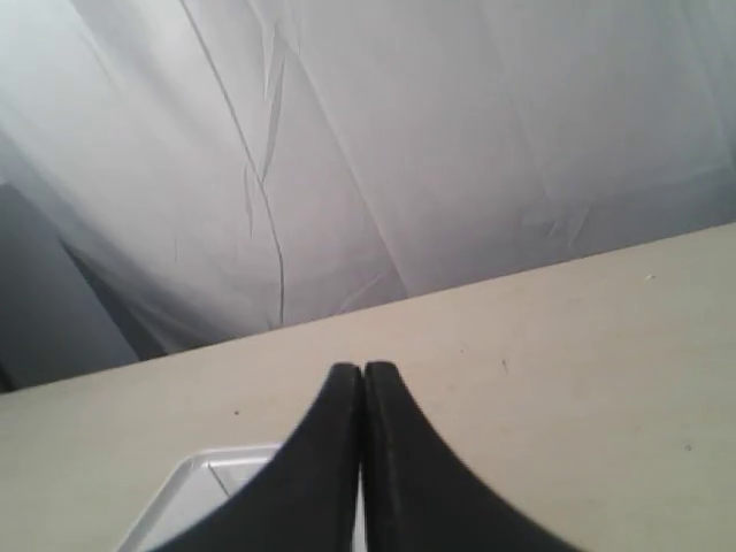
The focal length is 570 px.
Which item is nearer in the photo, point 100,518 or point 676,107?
point 100,518

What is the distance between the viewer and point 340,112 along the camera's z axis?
0.798 metres

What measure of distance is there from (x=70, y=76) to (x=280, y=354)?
0.552 metres

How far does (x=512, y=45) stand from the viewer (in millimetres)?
708

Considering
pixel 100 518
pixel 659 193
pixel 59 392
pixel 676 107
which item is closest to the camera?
pixel 100 518

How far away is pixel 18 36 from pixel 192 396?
0.621 metres

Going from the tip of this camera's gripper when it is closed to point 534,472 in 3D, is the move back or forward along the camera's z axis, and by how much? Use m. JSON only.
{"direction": "forward", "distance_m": 0.310}

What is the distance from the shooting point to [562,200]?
0.784 m

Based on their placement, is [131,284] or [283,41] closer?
[283,41]

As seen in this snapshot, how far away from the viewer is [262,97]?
81.8 cm

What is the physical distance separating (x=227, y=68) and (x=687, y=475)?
2.374 feet

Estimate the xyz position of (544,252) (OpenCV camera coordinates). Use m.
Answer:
(0.259, 0.001, 0.825)

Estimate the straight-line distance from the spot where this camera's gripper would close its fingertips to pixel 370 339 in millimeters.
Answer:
587

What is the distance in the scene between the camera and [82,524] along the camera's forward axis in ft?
1.892

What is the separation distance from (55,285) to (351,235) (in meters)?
0.665

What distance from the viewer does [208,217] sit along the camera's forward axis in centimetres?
94.8

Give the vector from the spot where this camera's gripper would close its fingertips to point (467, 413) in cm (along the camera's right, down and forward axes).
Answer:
(9.2, 11.5, 39.5)

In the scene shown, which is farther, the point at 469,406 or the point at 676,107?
the point at 676,107

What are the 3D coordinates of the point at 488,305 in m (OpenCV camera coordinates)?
(0.144, 0.063, 0.672)

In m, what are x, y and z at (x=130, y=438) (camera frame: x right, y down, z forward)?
(-0.290, 0.230, 0.703)

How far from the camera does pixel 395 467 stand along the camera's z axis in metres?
0.078

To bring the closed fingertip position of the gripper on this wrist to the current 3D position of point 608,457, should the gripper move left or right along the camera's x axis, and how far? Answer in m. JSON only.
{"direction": "right", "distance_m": 0.177}

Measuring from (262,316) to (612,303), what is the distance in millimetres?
620

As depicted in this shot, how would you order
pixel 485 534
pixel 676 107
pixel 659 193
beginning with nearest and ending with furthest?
pixel 485 534
pixel 676 107
pixel 659 193

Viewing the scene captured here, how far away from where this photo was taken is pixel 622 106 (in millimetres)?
713

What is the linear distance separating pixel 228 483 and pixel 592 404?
0.341 m

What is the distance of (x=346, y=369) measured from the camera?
0.366 feet
